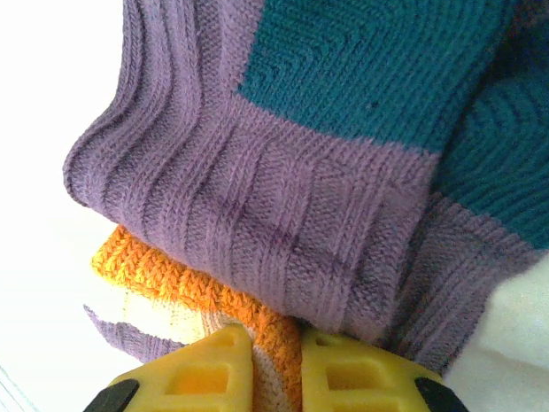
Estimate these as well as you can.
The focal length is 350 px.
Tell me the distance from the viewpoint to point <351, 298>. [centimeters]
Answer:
7.1 cm
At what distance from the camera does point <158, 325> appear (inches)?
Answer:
3.4 in
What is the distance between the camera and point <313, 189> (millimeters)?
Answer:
72 mm
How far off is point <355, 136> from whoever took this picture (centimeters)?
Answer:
6.8 cm
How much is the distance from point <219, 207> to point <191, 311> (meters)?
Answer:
0.026 m
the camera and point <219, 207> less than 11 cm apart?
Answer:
Yes
